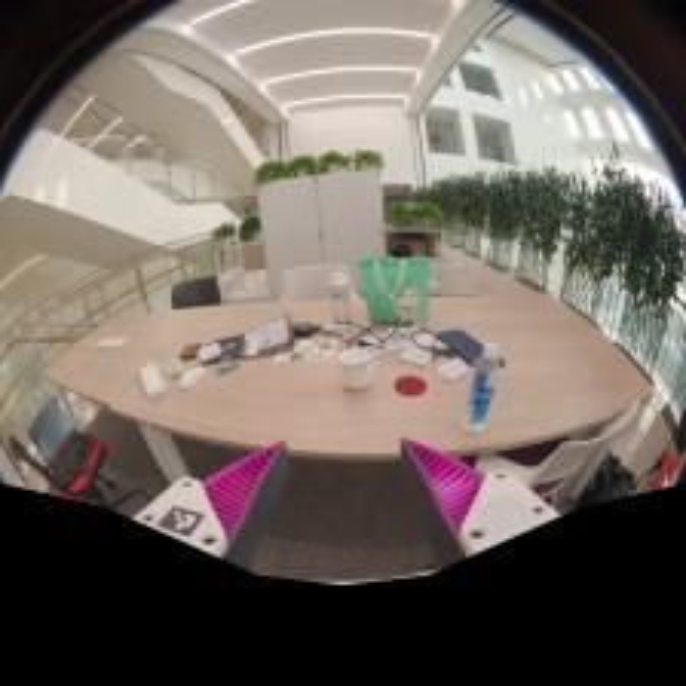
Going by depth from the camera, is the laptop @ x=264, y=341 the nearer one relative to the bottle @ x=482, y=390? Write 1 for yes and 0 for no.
0
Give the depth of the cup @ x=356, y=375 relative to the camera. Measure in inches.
28.3 in
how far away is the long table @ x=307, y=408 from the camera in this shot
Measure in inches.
27.1 in
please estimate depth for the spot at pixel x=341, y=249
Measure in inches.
131.6 in
